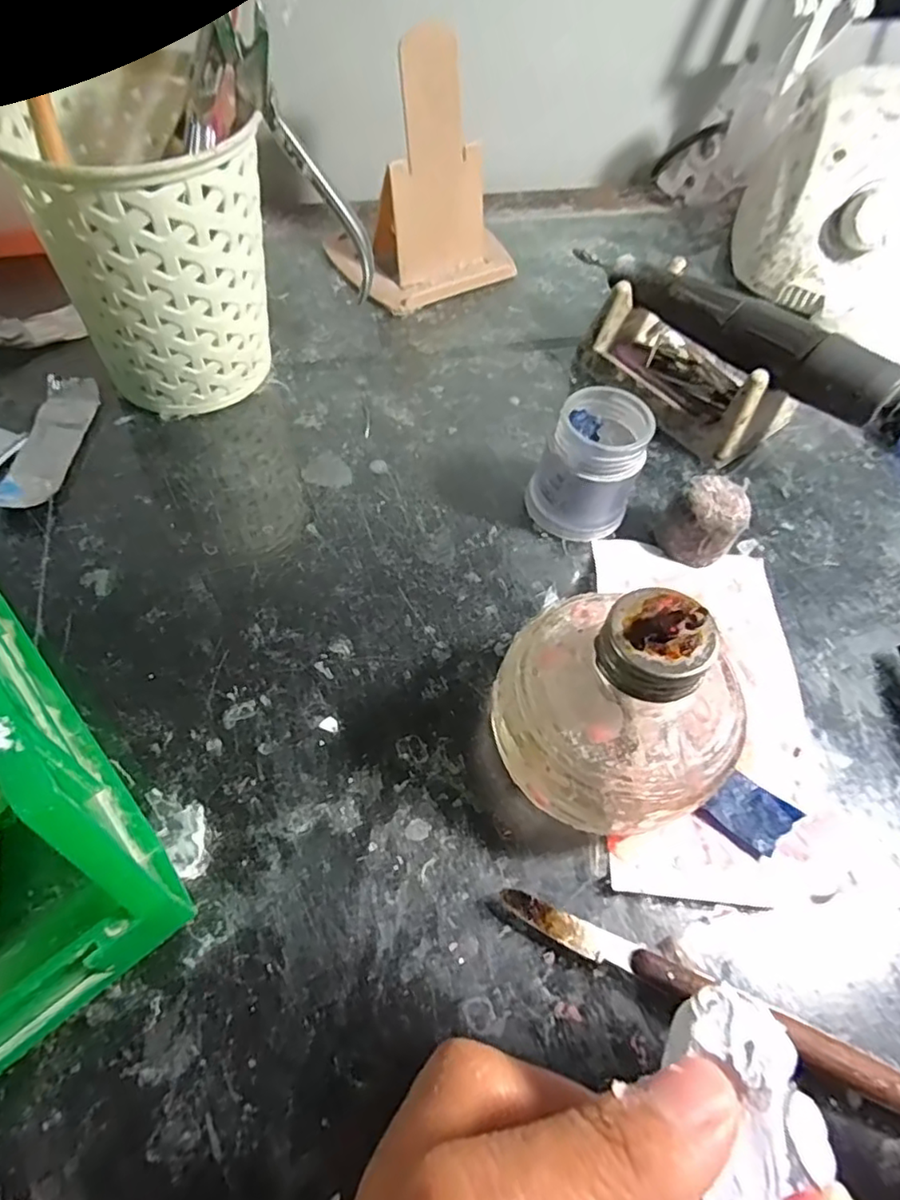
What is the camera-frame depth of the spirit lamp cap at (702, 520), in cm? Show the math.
Edges: (734, 481), (673, 560)
True span across the view ≈ 4.2 cm
Span in pixels = √((734 - 673)² + (560 - 481)²) = 100 px
Focal length ≈ 620 px
Distance = focal length × true span / span in pixels = 620 × 4.2 / 100 = 26.0 cm
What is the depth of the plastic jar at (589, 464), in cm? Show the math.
Edges: (622, 389), (558, 539)
True span across the view ≈ 7.0 cm
Span in pixels = √((622 - 558)² + (539 - 389)²) = 163 px
Distance = focal length × true span / span in pixels = 620 × 7.0 / 163 = 26.6 cm
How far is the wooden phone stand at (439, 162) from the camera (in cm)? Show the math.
Edges: (407, 31), (474, 291)
True span across the view ≈ 14.6 cm
Span in pixels = √((474 - 407)² + (291 - 31)²) = 268 px
Distance = focal length × true span / span in pixels = 620 × 14.6 / 268 = 33.8 cm
